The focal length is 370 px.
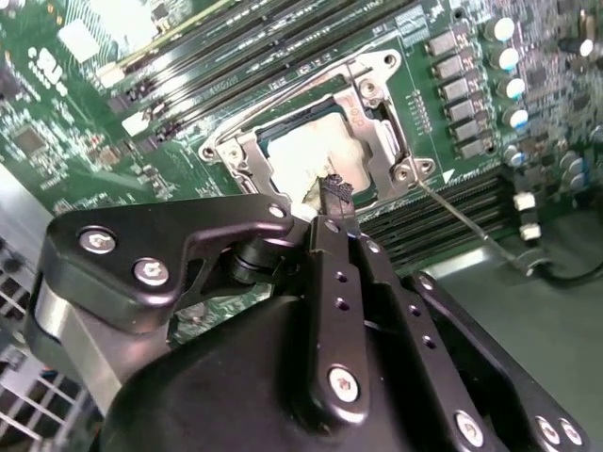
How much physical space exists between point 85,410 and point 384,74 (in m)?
0.27

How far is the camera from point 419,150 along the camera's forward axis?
0.18 metres

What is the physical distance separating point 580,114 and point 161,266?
201mm

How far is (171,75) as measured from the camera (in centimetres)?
16.0

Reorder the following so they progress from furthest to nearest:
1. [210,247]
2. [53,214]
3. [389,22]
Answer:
[53,214] > [389,22] > [210,247]

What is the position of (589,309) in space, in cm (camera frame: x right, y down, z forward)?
(13.0, 3.8, 16.6)

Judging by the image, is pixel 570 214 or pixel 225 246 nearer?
pixel 225 246

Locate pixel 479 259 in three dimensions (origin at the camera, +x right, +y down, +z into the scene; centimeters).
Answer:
(10.4, 2.1, 21.7)

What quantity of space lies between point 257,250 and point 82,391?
21.7cm

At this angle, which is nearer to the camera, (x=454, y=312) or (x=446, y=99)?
(x=454, y=312)

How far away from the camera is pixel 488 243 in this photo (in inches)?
8.48

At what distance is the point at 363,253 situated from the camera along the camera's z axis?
4.62 inches

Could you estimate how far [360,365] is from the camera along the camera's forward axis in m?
0.07

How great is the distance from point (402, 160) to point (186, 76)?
10.7cm

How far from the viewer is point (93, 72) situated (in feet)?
0.54

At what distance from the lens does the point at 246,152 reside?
17.7cm

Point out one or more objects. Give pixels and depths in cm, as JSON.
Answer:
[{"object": "thin locking lever", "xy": [466, 221], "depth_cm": 20.1}, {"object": "cpu cover", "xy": [379, 113], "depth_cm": 17.5}]

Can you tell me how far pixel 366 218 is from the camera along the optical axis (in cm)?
20.6
